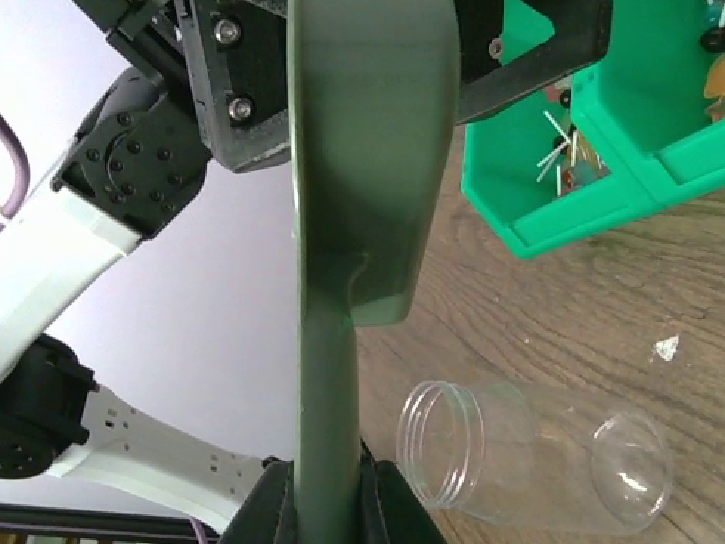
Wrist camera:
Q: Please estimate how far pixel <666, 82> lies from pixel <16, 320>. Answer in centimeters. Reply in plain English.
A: My estimate is 38.9 cm.
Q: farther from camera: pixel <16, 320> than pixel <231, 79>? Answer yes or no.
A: Yes.
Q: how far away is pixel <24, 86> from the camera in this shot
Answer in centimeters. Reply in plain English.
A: The depth is 66.9 cm.
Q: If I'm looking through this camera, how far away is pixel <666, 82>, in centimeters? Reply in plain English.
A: It's roughly 31.3 cm from the lens.
